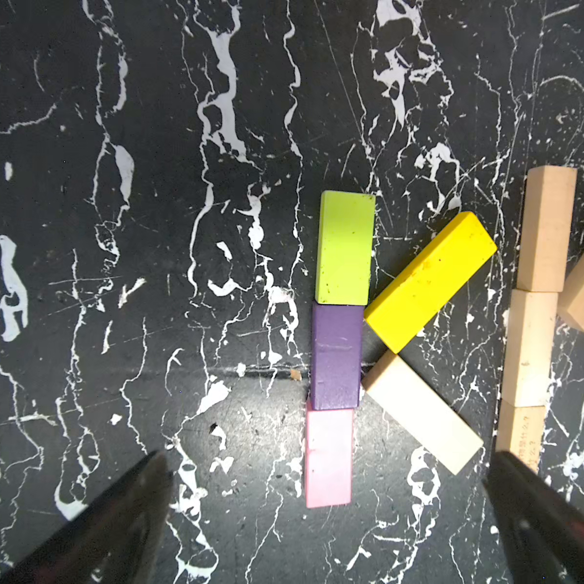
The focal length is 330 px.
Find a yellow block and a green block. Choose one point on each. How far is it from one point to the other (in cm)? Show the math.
Yellow block: pixel (462, 248), depth ≈ 20.1 cm
Green block: pixel (348, 209), depth ≈ 18.5 cm
Difference in the image plane ≈ 7.3 cm
Depth difference = 20.1 - 18.5 = 1.6 cm
Straight-line distance = √(difference in the image plane² + depth difference²) = √(7.3² + 1.6²) = 7.5 cm
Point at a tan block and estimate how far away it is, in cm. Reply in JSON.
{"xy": [549, 181], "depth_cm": 20.7}
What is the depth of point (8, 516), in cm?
18.6
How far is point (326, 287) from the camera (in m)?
0.188
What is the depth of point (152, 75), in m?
0.173
